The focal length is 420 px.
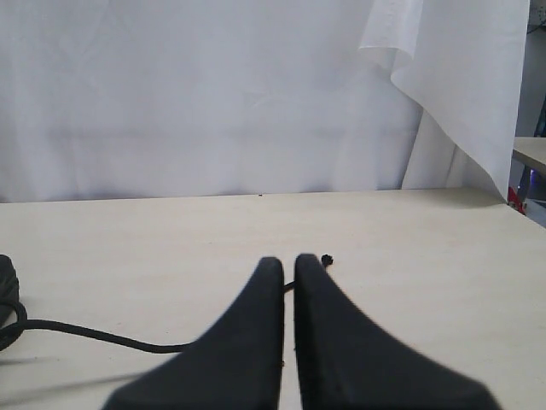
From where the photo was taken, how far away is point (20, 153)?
2.194ft

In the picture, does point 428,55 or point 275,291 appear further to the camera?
point 428,55

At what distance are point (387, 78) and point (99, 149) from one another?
0.502 meters

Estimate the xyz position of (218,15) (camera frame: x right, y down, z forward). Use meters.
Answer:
(-0.081, -0.260, 0.641)

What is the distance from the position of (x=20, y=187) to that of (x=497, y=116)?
0.806 m

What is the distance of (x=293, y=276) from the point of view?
53.0 centimetres

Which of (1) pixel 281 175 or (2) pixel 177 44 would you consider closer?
(2) pixel 177 44

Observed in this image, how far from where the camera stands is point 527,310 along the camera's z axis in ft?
1.620

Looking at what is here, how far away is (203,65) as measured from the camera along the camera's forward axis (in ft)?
2.187

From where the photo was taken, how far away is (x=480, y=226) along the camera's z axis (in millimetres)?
700

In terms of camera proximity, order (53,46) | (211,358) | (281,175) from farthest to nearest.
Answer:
1. (281,175)
2. (53,46)
3. (211,358)

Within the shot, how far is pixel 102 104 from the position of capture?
0.663 metres

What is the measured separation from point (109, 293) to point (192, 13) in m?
0.415

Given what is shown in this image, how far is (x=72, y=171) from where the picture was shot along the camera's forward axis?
69.6cm

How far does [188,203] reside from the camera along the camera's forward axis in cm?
71.9

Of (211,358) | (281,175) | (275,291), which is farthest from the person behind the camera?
(281,175)

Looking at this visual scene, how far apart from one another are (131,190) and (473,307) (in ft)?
1.798

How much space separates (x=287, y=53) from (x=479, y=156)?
1.269 ft

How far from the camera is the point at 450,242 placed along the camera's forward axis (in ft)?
2.108

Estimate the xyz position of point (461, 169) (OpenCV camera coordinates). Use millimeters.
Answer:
(379, -36, 850)

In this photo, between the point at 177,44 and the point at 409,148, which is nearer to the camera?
the point at 177,44

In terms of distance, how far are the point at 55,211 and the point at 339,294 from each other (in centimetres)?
67.5

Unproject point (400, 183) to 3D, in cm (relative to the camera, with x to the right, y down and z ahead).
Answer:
(25.5, -0.9, 83.7)
